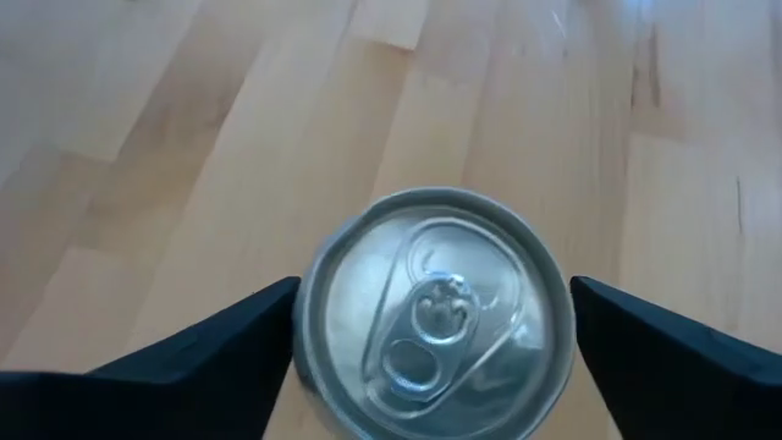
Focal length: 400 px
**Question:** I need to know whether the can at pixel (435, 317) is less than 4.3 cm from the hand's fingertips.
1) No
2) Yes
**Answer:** 2)

